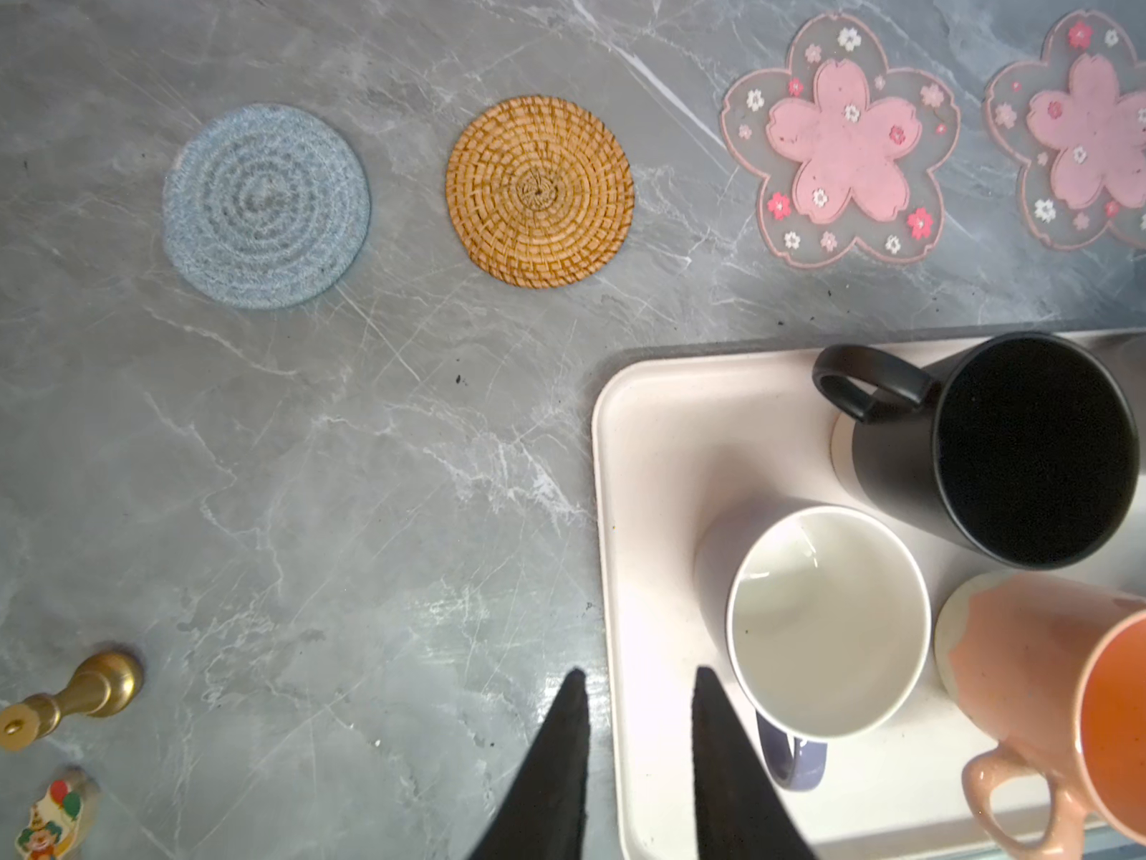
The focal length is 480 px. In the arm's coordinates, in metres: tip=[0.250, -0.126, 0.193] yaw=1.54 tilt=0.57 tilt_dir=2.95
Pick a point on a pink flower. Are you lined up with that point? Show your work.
Pink flower: pixel (846, 153)
Going straight down, the gripper lands at: (604, 553)
Offset right in the image ≈ 0.151 m
Offset up in the image ≈ 0.226 m
Image right, in the arm's axes = (cos(yaw), sin(yaw)) = (cos(1.54), sin(1.54)) = (0.031, 1.000)
Image up, in the arm's axes = (-sin(yaw), cos(yaw)) = (-1.000, 0.031)
Move = offset right * image right + offset up * image up = 0.151 * (0.031, 1.000) + 0.226 * (-1.000, 0.031) = (-0.221, 0.158) m
Target = tip + move = (0.250, -0.126) + (-0.221, 0.158) = (0.029, 0.032) m
Distance to move = sqrt((-0.221)^2 + 0.158^2) = 0.272 m
Lined up (within 0.02 m)? 0.272 >= 0.02, so no
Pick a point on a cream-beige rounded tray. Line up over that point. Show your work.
Cream-beige rounded tray: pixel (708, 431)
Going straight down, the gripper lands at: (604, 553)
Offset right in the image ≈ 0.061 m
Offset up in the image ≈ 0.063 m
Image right, in the arm's axes = (cos(yaw), sin(yaw)) = (cos(1.54), sin(1.54)) = (0.031, 1.000)
Image up, in the arm's axes = (-sin(yaw), cos(yaw)) = (-1.000, 0.031)
Move = offset right * image right + offset up * image up = 0.061 * (0.031, 1.000) + 0.063 * (-1.000, 0.031) = (-0.061, 0.063) m
Target = tip + move = (0.250, -0.126) + (-0.061, 0.063) = (0.189, -0.063) m
Distance to move = sqrt((-0.061)^2 + 0.063^2) = 0.088 m
Lined up before moving (within 0.02 m)? 0.088 >= 0.02, so no
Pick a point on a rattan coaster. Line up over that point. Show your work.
Rattan coaster: pixel (541, 186)
Going straight down, the gripper lands at: (604, 553)
Offset right in the image ≈ -0.037 m
Offset up in the image ≈ 0.195 m
Image right, in the arm's axes = (cos(yaw), sin(yaw)) = (cos(1.54), sin(1.54)) = (0.031, 1.000)
Image up, in the arm's axes = (-sin(yaw), cos(yaw)) = (-1.000, 0.031)
Move = offset right * image right + offset up * image up = -0.037 * (0.031, 1.000) + 0.195 * (-1.000, 0.031) = (-0.196, -0.031) m
Target = tip + move = (0.250, -0.126) + (-0.196, -0.031) = (0.054, -0.157) m
Distance to move = sqrt((-0.196)^2 + (-0.031)^2) = 0.198 m
Lined up before moving (within 0.02 m)? 0.198 >= 0.02, so no
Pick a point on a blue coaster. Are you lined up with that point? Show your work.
Blue coaster: pixel (264, 195)
Going straight down, the gripper lands at: (604, 553)
Offset right in the image ≈ -0.186 m
Offset up in the image ≈ 0.183 m
Image right, in the arm's axes = (cos(yaw), sin(yaw)) = (cos(1.54), sin(1.54)) = (0.031, 1.000)
Image up, in the arm's axes = (-sin(yaw), cos(yaw)) = (-1.000, 0.031)
Move = offset right * image right + offset up * image up = -0.186 * (0.031, 1.000) + 0.183 * (-1.000, 0.031) = (-0.189, -0.180) m
Target = tip + move = (0.250, -0.126) + (-0.189, -0.180) = (0.061, -0.306) m
Distance to move = sqrt((-0.189)^2 + (-0.180)^2) = 0.261 m
Lined up (within 0.02 m)? 0.261 >= 0.02, so no
